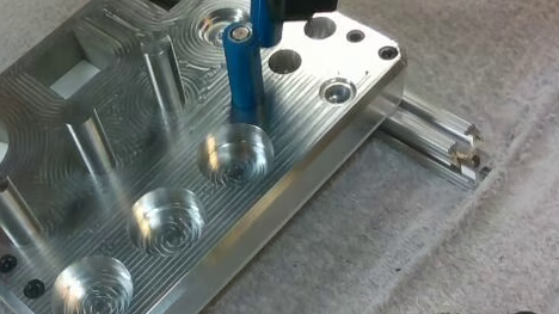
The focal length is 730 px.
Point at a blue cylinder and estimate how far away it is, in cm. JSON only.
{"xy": [240, 43], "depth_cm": 34.2}
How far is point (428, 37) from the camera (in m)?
0.457
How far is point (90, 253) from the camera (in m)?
0.349
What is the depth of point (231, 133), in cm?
37.3
